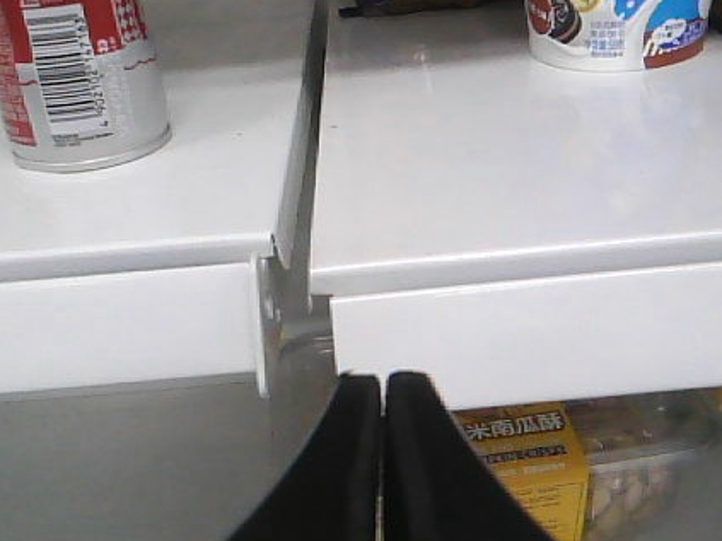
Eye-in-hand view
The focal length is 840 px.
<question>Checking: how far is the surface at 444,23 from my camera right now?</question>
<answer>The depth is 402 millimetres.</answer>
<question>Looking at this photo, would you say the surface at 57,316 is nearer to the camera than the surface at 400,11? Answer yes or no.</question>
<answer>Yes</answer>
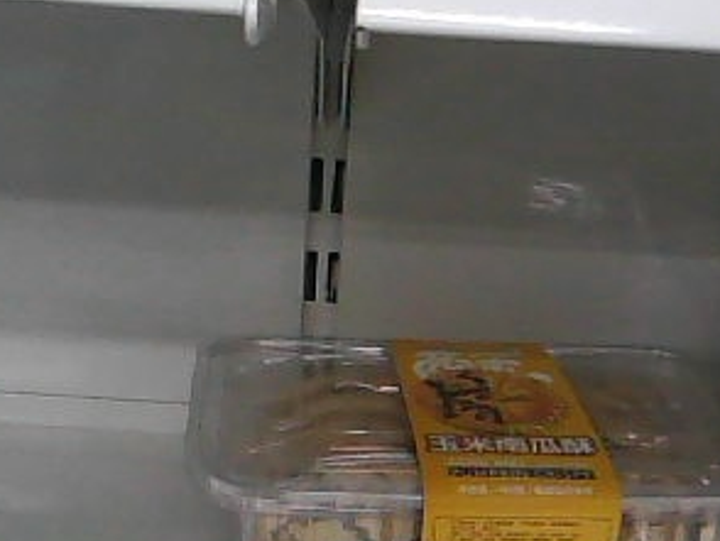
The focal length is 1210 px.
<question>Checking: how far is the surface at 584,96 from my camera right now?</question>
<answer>The depth is 600 millimetres.</answer>
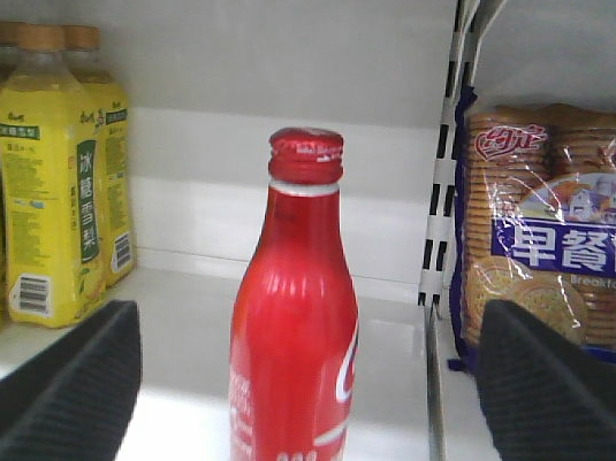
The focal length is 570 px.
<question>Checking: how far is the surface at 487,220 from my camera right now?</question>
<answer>The depth is 399 millimetres.</answer>
